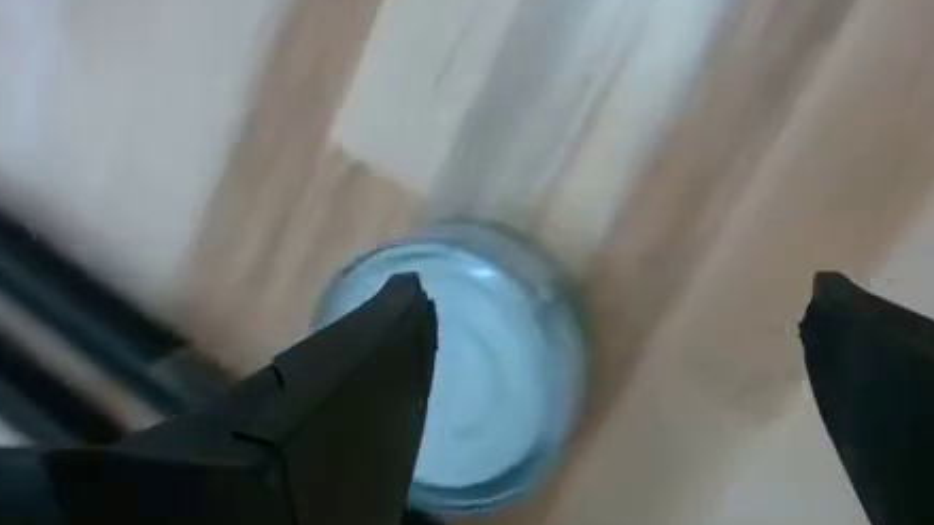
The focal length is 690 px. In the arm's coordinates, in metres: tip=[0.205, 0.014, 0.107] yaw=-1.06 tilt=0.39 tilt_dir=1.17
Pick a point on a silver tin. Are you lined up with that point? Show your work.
Silver tin: pixel (452, 360)
Going straight down, the gripper lands at: (673, 237)
Offset right in the image ≈ -0.064 m
Offset up in the image ≈ -0.036 m
Image right, in the arm's axes = (cos(yaw), sin(yaw)) = (cos(-1.06), sin(-1.06)) = (0.489, -0.872)
Image up, in the arm's axes = (-sin(yaw), cos(yaw)) = (0.872, 0.489)
Move = offset right × image right + offset up × image up = -0.064 × (0.489, -0.872) + (-0.036) × (0.872, 0.489) = (-0.063, 0.038) m
Target = tip + move = (0.205, 0.014) + (-0.063, 0.038) = (0.142, 0.052) m
Length of the move = √((-0.063)² + 0.038²) = 0.074 m
Lined up (within 0.02 m)? 0.074 ≥ 0.02, so no
